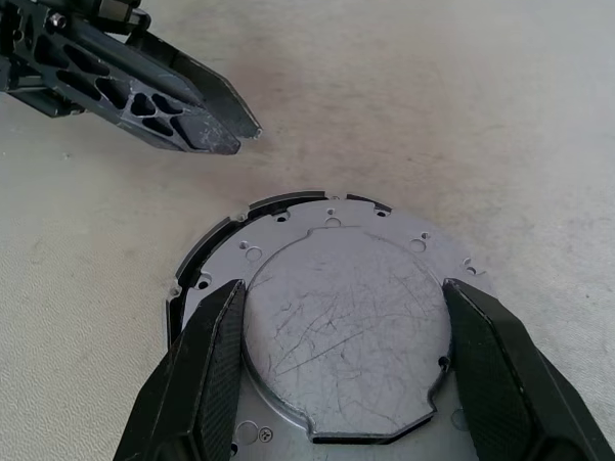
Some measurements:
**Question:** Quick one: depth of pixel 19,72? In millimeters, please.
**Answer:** Somewhere near 134mm.

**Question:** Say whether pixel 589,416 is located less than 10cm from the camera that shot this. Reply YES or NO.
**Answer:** YES

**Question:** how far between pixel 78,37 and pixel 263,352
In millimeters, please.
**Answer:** About 115mm.

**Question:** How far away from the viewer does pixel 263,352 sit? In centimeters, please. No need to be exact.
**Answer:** About 9cm from the camera.

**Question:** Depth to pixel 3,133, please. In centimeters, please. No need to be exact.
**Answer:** Somewhere near 21cm.

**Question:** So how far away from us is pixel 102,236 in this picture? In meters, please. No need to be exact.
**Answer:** I'd say 0.16m.

